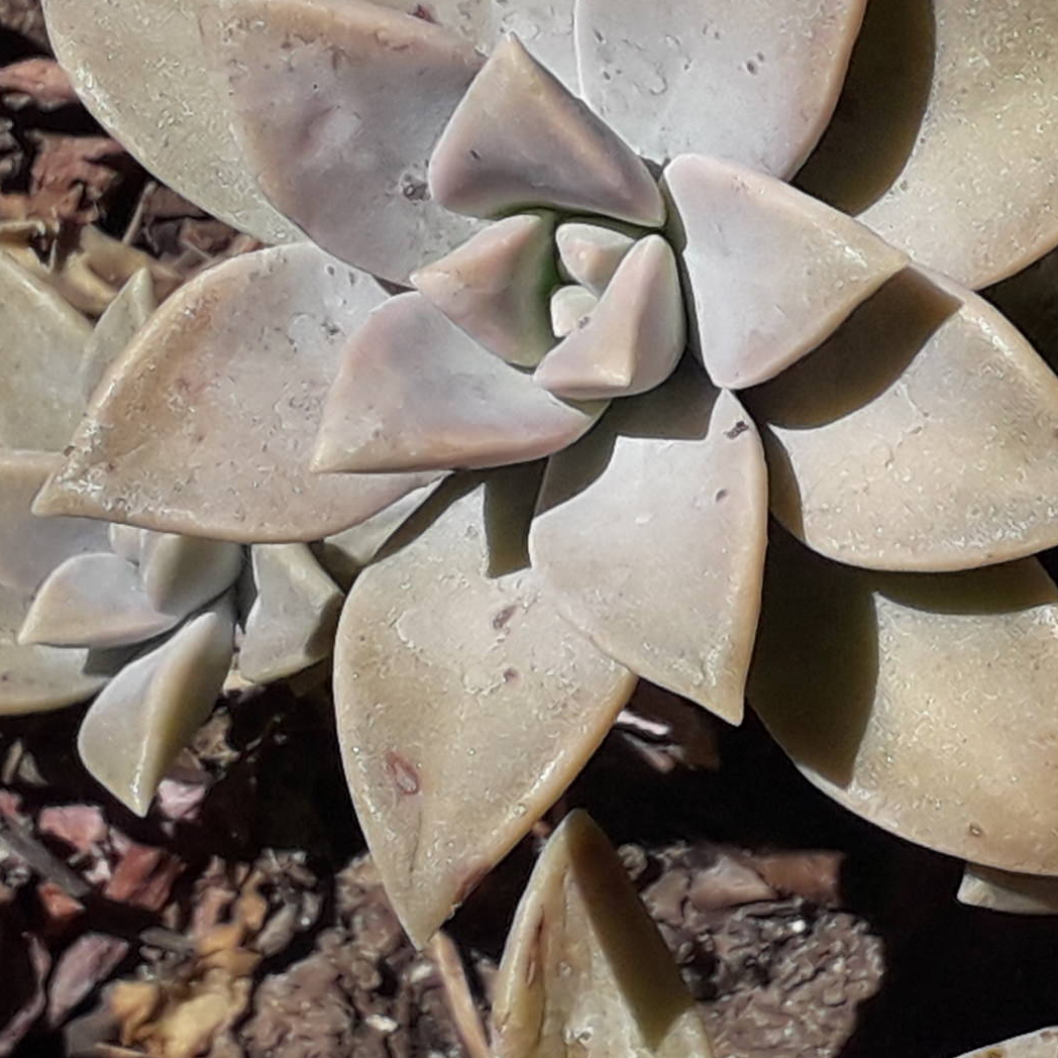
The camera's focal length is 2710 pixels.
estimated depth of the thick fleshy leaf at pixel x=460, y=698 (centimeters): 23.9
the succulent rosette at pixel x=625, y=243 distance from lens (centimeters): 23.8
farther of point x=663, y=725 and point x=1011, y=763: point x=663, y=725
point x=270, y=292 z distance from camera (centimeters): 24.3
